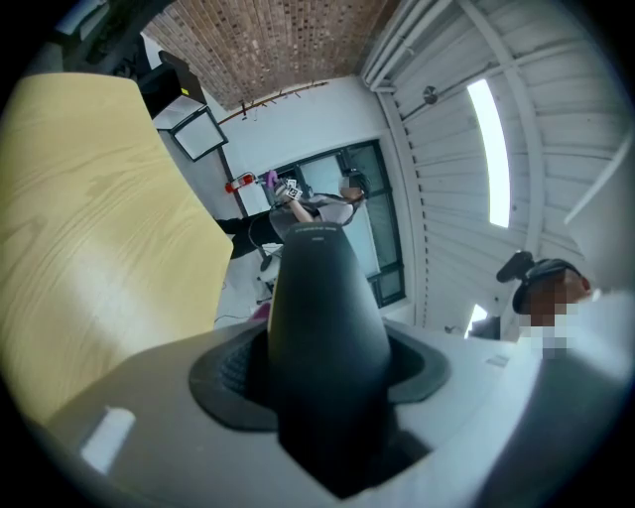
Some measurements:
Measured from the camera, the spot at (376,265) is 297 centimetres away.
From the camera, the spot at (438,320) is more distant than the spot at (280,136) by 72 centimetres.
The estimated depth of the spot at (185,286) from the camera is 24 centimetres.
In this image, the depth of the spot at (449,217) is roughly 169 centimetres.
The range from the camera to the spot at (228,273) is 139 centimetres.
